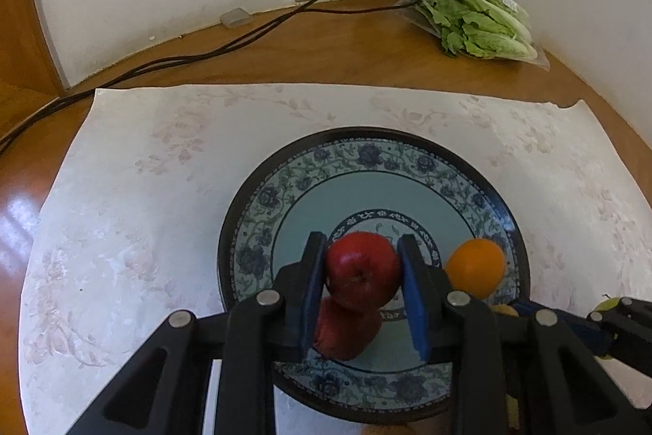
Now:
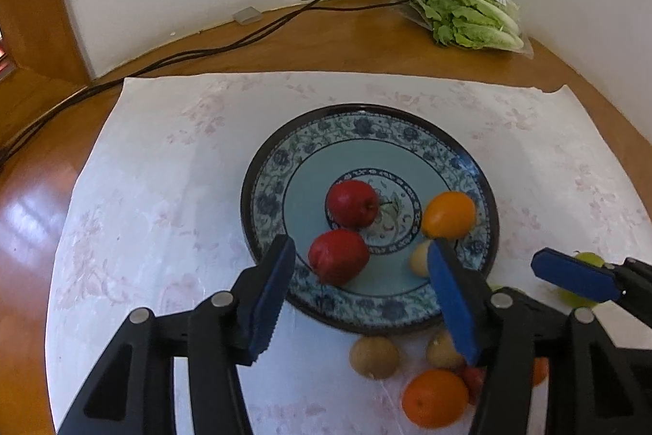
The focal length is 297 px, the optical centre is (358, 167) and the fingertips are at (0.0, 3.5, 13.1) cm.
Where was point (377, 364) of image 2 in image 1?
out of view
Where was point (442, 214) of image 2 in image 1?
[469, 269]
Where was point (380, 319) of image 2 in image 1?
[395, 400]
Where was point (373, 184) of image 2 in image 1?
[383, 231]
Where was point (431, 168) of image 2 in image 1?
[450, 206]
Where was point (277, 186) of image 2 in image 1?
[263, 236]
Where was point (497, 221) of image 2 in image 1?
[527, 272]
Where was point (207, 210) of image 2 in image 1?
[181, 260]
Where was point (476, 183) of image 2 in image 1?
[503, 225]
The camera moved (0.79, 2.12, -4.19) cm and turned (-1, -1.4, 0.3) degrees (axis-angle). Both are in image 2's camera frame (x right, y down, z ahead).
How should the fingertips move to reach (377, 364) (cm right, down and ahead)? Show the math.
In image 1: out of view, so can't triangulate
Depth: about 12.6 cm
Right of the camera: about 1.0 cm
Down from the camera: about 9.9 cm
Offset = (right, down, depth) - fingertips = (1.0, 9.9, 12.6) - (0.0, 3.5, 13.1) = (1.0, 6.4, -0.5) cm
Between the fingers? no
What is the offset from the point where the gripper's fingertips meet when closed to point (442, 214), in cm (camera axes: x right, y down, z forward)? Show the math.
In image 1: (469, 269)
Lens distortion: too large to triangulate
Depth: about 17.7 cm
Right of the camera: about 5.2 cm
Down from the camera: about 2.9 cm
Offset = (right, down, depth) - fingertips = (5.2, 2.9, 17.7) - (0.0, 3.5, 13.1) = (5.2, -0.6, 4.6) cm
Between the fingers? no
